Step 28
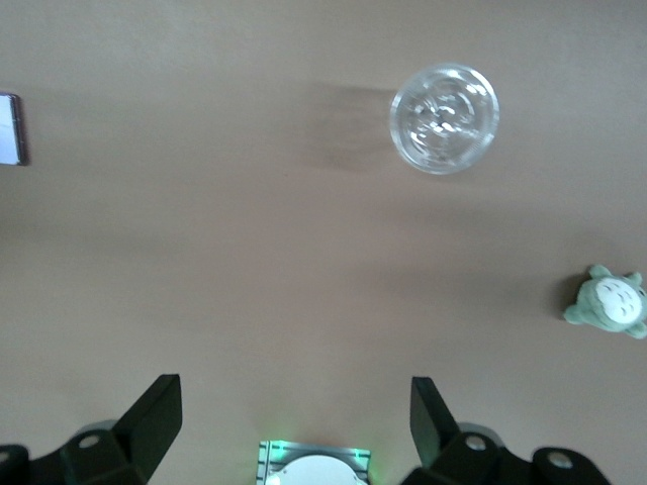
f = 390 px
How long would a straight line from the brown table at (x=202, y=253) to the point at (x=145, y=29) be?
Around 287 mm.

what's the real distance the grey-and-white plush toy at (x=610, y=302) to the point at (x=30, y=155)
That's roughly 793 mm.

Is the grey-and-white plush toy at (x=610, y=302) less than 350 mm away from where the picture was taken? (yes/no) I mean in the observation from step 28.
No.

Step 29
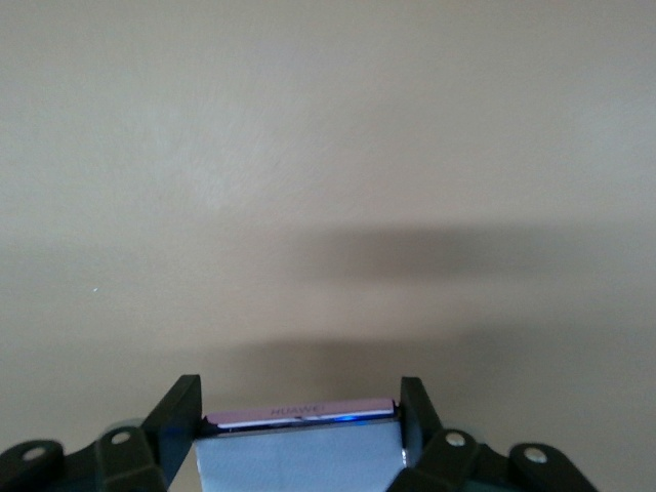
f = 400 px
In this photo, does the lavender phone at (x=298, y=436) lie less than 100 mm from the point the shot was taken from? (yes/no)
No.

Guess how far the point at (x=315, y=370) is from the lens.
It's roughly 233 mm from the lens.

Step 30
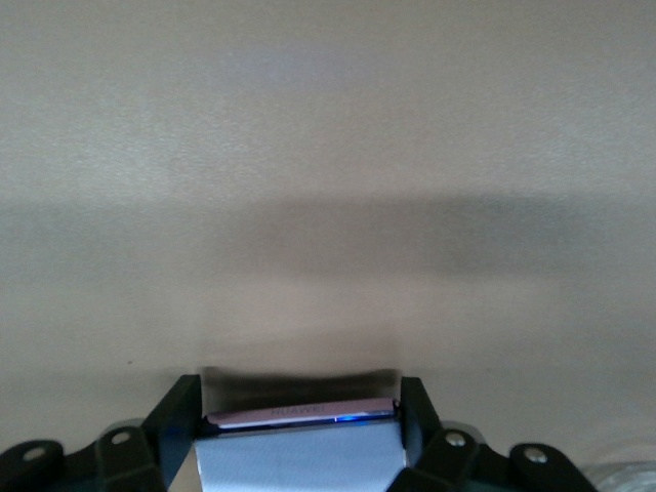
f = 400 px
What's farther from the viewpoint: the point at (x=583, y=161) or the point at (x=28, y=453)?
the point at (x=583, y=161)

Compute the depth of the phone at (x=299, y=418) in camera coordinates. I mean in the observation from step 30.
It's roughly 135 mm from the lens.

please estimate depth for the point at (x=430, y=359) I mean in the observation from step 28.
That's 624 mm.

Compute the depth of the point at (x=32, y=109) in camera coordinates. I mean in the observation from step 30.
Around 140 mm.

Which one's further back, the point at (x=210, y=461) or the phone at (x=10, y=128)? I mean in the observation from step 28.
I'd go with the point at (x=210, y=461).

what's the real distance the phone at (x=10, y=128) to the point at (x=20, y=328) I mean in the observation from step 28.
Roughly 309 mm.

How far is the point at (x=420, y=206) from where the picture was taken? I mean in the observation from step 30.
Roughly 145 mm from the viewpoint.

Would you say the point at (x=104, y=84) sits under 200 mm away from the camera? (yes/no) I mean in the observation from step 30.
Yes.

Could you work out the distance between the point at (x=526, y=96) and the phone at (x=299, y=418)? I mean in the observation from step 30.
It's about 138 mm.

